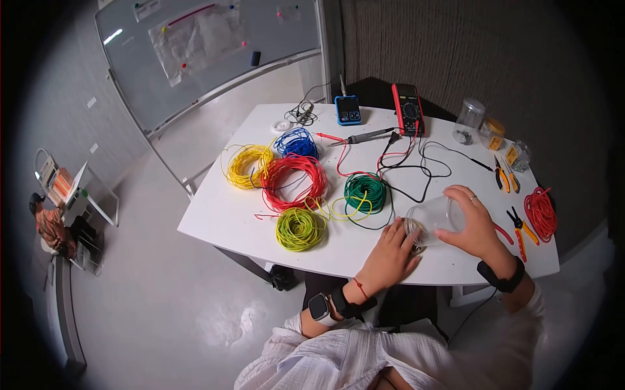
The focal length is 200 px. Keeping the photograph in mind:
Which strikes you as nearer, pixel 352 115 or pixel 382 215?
pixel 382 215

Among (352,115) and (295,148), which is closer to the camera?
(295,148)

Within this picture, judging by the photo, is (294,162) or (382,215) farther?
(294,162)

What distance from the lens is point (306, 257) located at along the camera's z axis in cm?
38.4

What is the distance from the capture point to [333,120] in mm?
628

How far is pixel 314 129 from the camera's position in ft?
1.994

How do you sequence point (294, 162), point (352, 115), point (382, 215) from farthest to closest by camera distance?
point (352, 115)
point (294, 162)
point (382, 215)

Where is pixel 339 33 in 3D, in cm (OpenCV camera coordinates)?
(18.6, -126.0, 118.8)

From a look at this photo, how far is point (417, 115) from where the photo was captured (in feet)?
1.732

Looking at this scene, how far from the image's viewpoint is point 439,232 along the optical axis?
0.253m

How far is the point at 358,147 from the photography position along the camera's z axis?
0.544m

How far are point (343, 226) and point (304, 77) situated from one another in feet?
6.150

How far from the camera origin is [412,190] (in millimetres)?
440

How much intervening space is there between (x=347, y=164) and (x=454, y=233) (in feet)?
1.069

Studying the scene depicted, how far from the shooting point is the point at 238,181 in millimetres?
488

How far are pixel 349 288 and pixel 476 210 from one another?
242 millimetres

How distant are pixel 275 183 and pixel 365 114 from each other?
1.274 ft

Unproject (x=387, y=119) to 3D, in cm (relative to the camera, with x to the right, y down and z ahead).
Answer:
(24.3, -25.1, 61.3)

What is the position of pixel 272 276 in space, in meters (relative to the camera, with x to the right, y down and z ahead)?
(-0.202, 0.392, 0.872)

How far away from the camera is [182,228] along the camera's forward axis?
42.8 centimetres

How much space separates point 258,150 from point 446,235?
0.487 meters

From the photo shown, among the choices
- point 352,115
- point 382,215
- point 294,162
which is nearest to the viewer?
point 382,215

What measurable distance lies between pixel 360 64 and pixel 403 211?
1.587m
